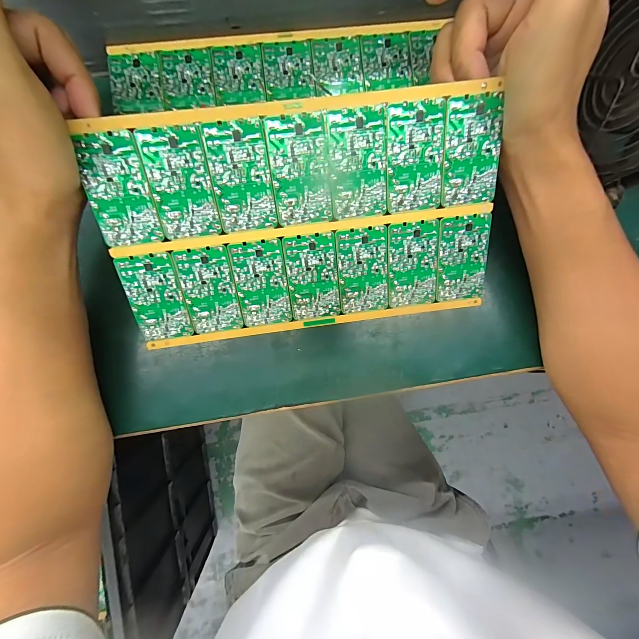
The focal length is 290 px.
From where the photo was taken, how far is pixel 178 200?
0.596 ft

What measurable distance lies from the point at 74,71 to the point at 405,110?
18.5 centimetres

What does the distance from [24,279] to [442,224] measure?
0.267 metres

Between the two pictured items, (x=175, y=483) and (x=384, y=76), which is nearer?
(x=384, y=76)

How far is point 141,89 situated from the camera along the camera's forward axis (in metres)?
0.212

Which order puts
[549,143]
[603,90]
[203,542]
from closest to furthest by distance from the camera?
[549,143], [603,90], [203,542]

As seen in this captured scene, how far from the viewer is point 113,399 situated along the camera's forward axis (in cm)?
22.6

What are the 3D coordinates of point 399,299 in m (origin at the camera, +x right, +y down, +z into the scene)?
(0.062, -0.016, 0.222)

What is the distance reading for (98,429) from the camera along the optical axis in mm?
214

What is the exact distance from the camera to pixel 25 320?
0.170 m

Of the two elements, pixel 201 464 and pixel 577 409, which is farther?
pixel 201 464

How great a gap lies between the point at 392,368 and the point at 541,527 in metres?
1.301

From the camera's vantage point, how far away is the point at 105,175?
172mm

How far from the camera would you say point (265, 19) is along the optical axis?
209mm

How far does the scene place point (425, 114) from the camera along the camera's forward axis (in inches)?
6.93

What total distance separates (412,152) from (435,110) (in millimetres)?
25

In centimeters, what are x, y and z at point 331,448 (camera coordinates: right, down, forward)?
(1.6, 17.5, 38.9)

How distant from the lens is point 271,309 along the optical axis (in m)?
0.216

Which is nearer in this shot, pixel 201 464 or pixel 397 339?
pixel 397 339

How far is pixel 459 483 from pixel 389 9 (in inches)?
49.01

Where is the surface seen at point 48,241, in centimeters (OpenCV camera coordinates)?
(-16.3, -4.7, 17.1)

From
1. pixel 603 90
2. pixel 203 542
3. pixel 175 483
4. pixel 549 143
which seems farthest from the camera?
pixel 203 542

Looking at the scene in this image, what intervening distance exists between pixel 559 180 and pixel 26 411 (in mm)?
365
